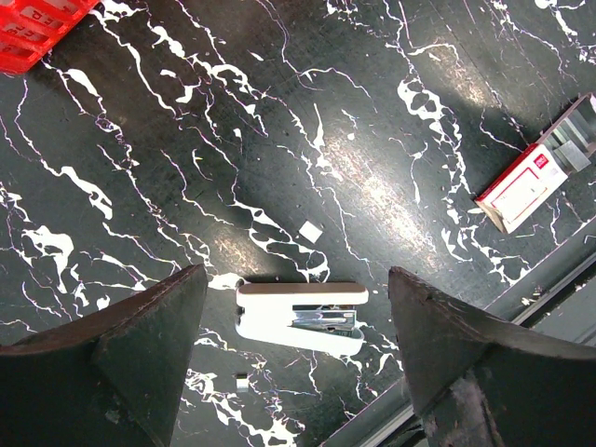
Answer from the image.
Operator: Any idea how wide the stapler at (x=311, y=316) is?
Robot: Approximately 5 centimetres
Operator: Roughly how long would you say the stapler at (x=311, y=316) is?
Robot: Approximately 9 centimetres
